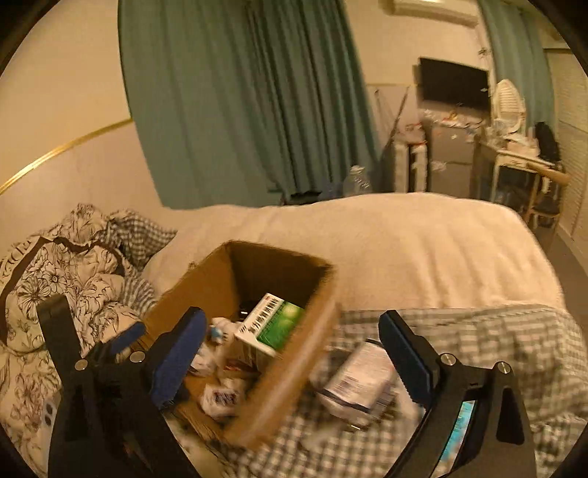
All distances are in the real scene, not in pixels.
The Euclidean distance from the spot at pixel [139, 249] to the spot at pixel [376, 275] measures 67.8 cm.
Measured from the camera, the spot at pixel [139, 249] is 60.4 cm away.
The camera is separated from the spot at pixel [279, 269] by 38.5 cm.
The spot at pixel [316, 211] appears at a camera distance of 60.7 cm.
